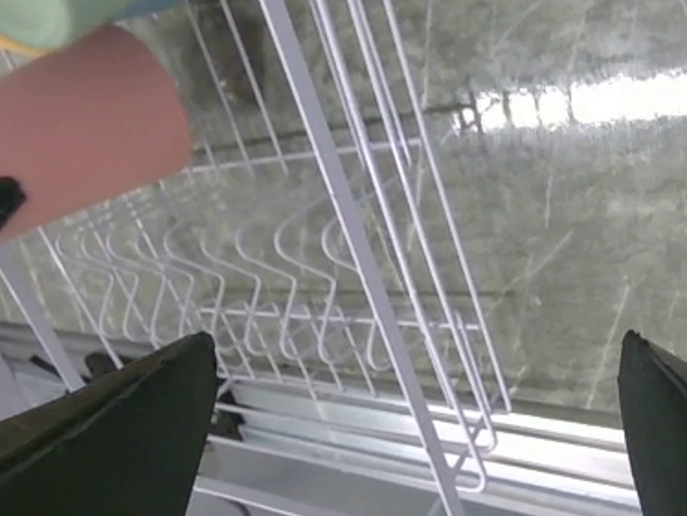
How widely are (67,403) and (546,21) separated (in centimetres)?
27.4

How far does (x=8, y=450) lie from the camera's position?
0.300ft

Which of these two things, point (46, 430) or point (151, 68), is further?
point (151, 68)

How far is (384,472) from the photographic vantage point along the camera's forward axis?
0.56m

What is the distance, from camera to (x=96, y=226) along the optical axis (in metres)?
0.62

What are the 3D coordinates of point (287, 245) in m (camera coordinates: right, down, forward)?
(-0.036, -0.009, 0.498)

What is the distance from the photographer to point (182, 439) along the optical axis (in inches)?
5.30

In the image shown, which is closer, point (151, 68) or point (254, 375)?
point (151, 68)

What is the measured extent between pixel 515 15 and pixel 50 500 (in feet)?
0.96

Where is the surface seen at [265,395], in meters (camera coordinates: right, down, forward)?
(-0.062, 0.113, 0.606)

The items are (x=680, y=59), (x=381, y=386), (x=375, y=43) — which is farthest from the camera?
(x=381, y=386)

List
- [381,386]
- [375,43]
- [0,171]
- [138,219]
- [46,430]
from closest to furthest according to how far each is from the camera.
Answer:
[46,430] → [0,171] → [375,43] → [381,386] → [138,219]

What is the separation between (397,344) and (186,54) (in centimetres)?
25.3

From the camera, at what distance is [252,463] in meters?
0.68

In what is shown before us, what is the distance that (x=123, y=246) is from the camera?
623mm

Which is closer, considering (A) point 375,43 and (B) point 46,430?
(B) point 46,430

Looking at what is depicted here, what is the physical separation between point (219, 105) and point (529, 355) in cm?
24.7

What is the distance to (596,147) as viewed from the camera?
1.078 feet

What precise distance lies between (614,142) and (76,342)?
61.0 cm

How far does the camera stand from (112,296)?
677 mm

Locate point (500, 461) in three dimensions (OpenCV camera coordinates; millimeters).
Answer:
(105, 137, 473)

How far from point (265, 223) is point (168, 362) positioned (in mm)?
374

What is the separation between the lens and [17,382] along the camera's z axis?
906 mm
